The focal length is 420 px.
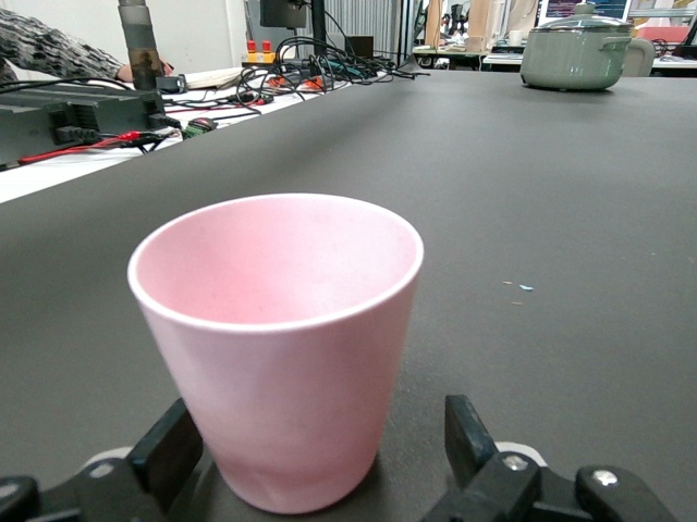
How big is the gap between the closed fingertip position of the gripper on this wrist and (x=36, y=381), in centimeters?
12.6

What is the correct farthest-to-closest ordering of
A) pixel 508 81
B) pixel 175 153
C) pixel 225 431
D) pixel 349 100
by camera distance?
pixel 508 81
pixel 349 100
pixel 175 153
pixel 225 431

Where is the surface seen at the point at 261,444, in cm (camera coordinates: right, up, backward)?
(-2.2, -4.4, -10.4)

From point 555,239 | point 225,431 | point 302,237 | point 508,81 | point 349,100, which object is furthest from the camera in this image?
point 508,81

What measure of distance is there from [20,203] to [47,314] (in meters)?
0.21

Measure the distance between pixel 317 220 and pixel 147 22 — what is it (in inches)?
47.03

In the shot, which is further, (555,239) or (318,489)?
(555,239)

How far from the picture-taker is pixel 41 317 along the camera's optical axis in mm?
219

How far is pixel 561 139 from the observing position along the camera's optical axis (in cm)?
58.9

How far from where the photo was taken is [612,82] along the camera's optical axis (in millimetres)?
1046

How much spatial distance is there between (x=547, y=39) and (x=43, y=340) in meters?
1.20

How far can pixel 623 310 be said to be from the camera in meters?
0.23

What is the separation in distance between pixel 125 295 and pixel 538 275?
24.4 cm

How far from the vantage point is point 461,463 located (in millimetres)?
131

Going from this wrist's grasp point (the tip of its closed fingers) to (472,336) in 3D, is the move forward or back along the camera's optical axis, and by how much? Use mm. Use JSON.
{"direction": "forward", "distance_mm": 42}

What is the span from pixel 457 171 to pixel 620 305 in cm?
25.4

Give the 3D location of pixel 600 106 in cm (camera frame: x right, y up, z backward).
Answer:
(51.4, 33.1, -86.5)

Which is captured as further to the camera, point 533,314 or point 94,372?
point 533,314

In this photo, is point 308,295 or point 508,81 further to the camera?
point 508,81

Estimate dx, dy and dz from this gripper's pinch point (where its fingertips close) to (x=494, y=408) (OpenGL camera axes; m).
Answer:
(0.067, 0.005, -0.003)

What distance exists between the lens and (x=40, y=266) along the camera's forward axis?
26.6cm

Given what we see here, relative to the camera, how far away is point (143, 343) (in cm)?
20.1

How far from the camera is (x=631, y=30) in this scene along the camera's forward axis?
1.00 metres

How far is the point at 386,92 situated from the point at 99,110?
676 mm

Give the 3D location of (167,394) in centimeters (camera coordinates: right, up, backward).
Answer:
(-7.6, -5.3, -17.3)

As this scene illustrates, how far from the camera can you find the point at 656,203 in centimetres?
36.9

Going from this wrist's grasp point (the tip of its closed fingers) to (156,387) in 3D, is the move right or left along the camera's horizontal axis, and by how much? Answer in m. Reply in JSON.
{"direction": "left", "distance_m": 0.072}
